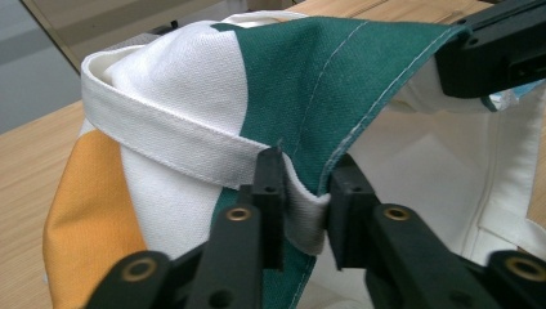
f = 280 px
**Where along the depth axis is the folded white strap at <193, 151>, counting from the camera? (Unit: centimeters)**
11.1 cm

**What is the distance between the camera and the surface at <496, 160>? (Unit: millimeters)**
235 mm

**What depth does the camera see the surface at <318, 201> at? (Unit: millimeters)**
88 mm

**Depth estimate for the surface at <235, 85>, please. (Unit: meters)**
0.112 m

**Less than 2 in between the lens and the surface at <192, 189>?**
no

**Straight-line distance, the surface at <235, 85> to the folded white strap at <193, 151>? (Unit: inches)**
1.2 in

